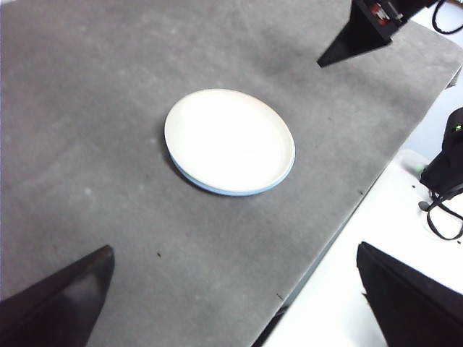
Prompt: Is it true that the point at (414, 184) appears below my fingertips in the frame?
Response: no

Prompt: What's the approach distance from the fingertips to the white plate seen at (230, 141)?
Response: 408 mm

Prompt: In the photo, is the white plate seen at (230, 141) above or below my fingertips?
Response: above

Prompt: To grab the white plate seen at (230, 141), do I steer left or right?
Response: left

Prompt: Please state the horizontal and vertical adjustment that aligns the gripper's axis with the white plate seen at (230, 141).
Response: left: 12 mm, down: 65 mm

